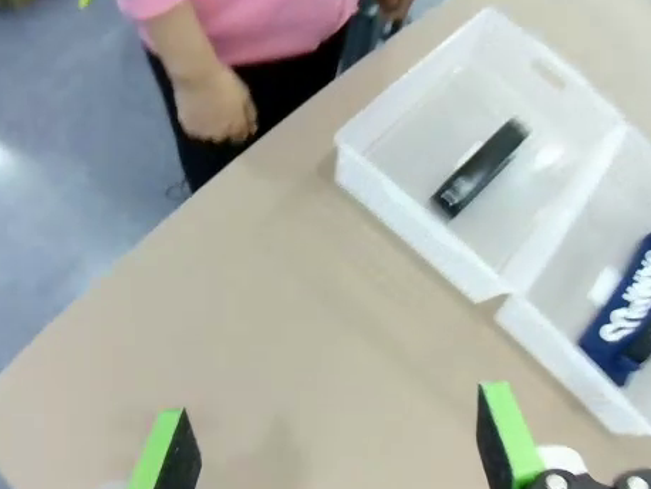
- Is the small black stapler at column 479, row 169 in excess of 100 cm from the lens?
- no
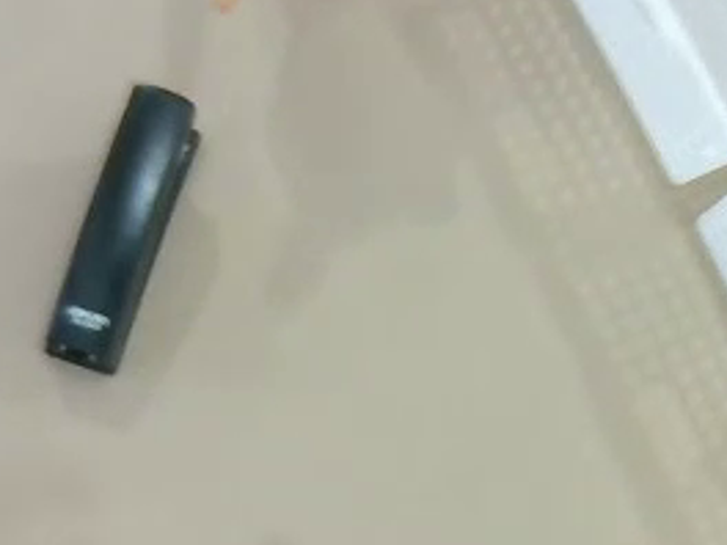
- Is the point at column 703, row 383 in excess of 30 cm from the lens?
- yes
